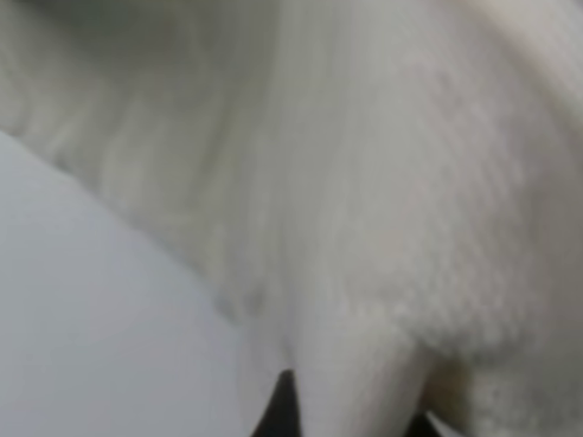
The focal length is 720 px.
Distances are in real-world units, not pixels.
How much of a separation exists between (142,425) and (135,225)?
2.69 inches

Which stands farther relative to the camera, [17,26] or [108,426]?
[17,26]

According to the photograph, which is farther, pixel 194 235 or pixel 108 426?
pixel 194 235

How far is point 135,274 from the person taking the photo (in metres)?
0.232

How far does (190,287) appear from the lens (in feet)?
0.726

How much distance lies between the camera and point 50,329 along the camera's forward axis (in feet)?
0.839

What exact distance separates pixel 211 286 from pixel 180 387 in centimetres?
3.9

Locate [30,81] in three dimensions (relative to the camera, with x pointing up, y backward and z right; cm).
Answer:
(4.3, -23.2, -8.2)

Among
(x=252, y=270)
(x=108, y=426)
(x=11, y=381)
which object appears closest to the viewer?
(x=108, y=426)

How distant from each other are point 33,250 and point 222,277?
7.8 centimetres

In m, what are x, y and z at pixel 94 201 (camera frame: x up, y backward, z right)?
(0.005, -0.234, -0.063)

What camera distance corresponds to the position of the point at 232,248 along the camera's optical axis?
8.19 inches

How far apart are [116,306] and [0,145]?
6.8cm

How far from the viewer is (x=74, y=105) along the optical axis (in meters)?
0.225

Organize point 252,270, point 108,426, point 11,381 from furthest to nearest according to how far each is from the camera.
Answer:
point 11,381 > point 252,270 > point 108,426

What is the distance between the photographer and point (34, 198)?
0.811 ft

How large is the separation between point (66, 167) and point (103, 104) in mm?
24

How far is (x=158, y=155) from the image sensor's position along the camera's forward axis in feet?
0.701

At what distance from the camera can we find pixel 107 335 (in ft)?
0.797

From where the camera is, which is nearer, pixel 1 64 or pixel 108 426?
pixel 108 426

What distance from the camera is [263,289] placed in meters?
0.205

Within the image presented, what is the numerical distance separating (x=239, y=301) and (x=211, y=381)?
0.031m

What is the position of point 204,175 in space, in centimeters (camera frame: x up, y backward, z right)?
(1.2, -20.9, -2.5)
